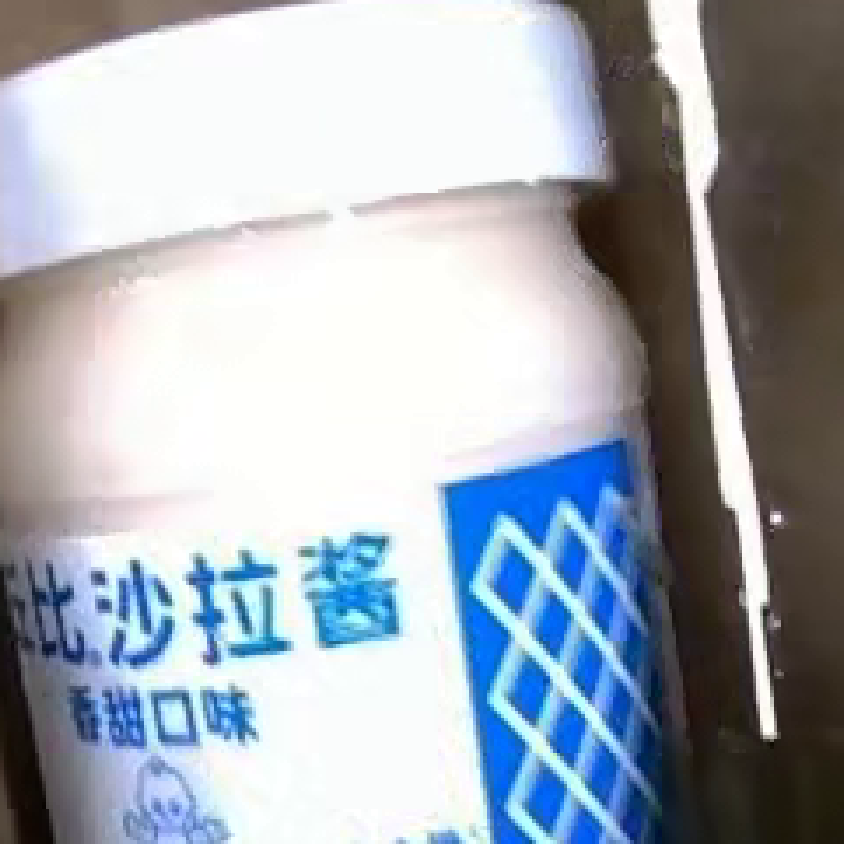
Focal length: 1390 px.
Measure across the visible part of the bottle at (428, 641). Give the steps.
Physical size ≈ 5.3 cm
Edge pixels: (27, 695), (669, 609)
Size in the image = √((669 - 27)² + (695 - 609)²) = 648 px
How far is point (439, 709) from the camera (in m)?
0.10
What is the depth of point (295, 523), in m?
0.10
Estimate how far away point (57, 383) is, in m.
0.11
